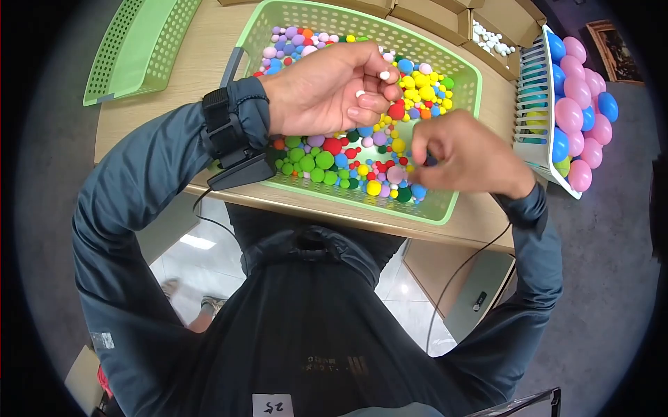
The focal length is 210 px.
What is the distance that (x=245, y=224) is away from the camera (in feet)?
1.835

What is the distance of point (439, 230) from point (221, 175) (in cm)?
36.4

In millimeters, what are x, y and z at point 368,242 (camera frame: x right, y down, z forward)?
(70, 83, 534)

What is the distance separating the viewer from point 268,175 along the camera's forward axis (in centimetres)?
20.2

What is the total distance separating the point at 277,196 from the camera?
0.329m

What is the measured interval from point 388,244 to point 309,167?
377 mm

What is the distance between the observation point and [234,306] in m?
0.278

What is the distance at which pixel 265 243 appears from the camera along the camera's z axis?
478 millimetres

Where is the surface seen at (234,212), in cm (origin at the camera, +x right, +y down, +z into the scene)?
(-29.3, 0.9, 54.2)

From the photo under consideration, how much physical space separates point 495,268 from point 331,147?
2.023 ft

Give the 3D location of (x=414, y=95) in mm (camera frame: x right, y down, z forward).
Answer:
(117, -180, 291)

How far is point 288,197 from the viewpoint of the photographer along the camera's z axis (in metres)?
0.335

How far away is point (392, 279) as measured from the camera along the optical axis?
1.296 metres

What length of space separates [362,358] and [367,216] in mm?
221

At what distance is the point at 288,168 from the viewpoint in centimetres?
29.2

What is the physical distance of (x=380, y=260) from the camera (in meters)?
0.571

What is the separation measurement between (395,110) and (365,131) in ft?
0.198
